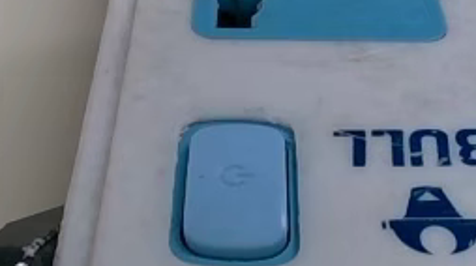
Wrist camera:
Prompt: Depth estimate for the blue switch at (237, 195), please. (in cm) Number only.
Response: 7.5

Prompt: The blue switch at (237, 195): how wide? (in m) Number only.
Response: 0.011

